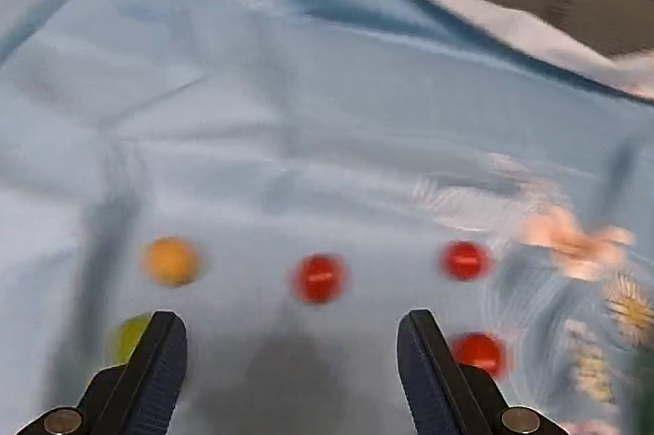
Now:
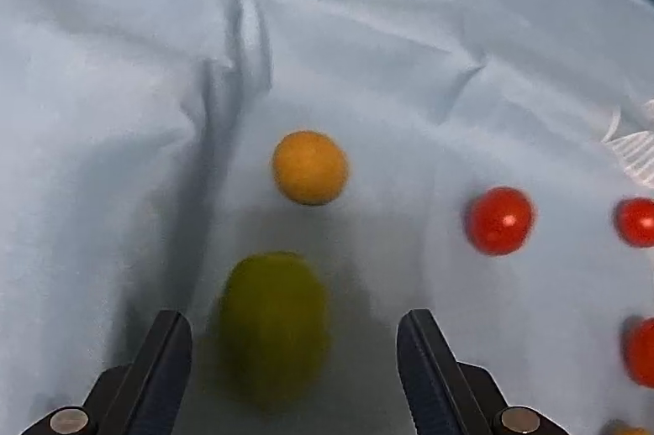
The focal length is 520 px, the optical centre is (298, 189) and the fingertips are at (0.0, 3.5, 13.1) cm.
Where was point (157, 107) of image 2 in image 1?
[64, 232]
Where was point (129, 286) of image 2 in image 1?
[56, 352]
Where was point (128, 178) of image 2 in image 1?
[49, 281]
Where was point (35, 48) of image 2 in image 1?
out of view
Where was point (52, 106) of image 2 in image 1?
[0, 237]
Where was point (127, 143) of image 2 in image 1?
[47, 258]
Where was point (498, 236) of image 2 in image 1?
[317, 292]
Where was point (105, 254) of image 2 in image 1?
[41, 331]
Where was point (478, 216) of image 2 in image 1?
[299, 279]
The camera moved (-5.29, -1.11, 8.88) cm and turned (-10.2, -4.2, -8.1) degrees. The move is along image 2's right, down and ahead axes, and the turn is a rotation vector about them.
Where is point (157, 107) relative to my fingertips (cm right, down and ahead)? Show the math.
In image 1: (64, 232)
Lens distortion: too large to triangulate
Depth by eye ≈ 15.4 cm
Right of the camera = (x − centre x) × depth ÷ focal length = (157 − 298) × 15.4 ÷ 520 = -4.2 cm
Down from the camera = (y − centre y) × depth ÷ focal length = (107 − 189) × 15.4 ÷ 520 = -2.4 cm
Offset = (right, down, depth) − fingertips = (-4.2, -2.4, 15.4) − (0.0, 3.5, 13.1) = (-4.2, -5.9, 2.3) cm
Is that point where the fingertips would close? no
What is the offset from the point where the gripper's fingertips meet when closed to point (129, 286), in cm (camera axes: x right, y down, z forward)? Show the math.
In image 1: (56, 352)
Lens distortion: too large to triangulate
Depth by eye ≈ 12.5 cm
Right of the camera ≈ -4.2 cm
Down from the camera ≈ 2.5 cm
Offset = (right, down, depth) − fingertips = (-4.2, 2.5, 12.5) − (0.0, 3.5, 13.1) = (-4.2, -1.0, -0.6) cm
Is that point where the fingertips would close? maybe
